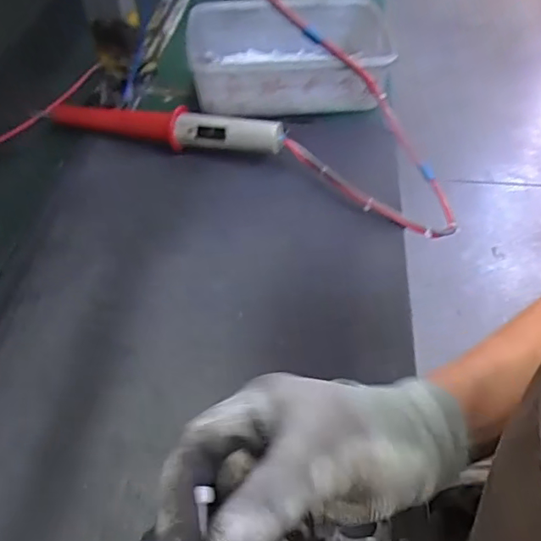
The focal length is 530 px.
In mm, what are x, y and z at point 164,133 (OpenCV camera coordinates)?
(-111, -144, 551)

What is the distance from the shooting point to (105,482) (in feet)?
1.087

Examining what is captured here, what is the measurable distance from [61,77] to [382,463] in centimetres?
62.2

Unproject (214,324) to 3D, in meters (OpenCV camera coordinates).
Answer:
(-0.044, 0.042, 0.414)

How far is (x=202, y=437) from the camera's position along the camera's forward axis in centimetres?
22.8

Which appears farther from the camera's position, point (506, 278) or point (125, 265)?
point (506, 278)

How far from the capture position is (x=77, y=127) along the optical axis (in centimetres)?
58.0

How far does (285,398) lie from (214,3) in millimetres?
583

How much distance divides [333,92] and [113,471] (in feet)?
1.428

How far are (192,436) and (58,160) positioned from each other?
1.346 ft

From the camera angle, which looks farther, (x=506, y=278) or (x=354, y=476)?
(x=506, y=278)

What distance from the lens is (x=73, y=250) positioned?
1.479 ft

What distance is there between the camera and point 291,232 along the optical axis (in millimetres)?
477

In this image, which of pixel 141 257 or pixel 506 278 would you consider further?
pixel 506 278

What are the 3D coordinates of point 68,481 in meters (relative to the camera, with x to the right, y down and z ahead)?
(-0.128, 0.133, 0.331)

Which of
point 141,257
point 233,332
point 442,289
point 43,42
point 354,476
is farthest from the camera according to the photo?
point 442,289

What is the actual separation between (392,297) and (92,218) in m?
0.272

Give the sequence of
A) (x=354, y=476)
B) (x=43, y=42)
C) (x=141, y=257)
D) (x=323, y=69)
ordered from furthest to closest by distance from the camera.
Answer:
(x=43, y=42), (x=323, y=69), (x=141, y=257), (x=354, y=476)

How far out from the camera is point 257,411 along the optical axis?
0.237 metres

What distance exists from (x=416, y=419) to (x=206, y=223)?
0.291m

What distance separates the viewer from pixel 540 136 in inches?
71.53

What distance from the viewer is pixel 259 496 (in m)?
0.212

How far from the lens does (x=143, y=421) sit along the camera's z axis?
0.356m
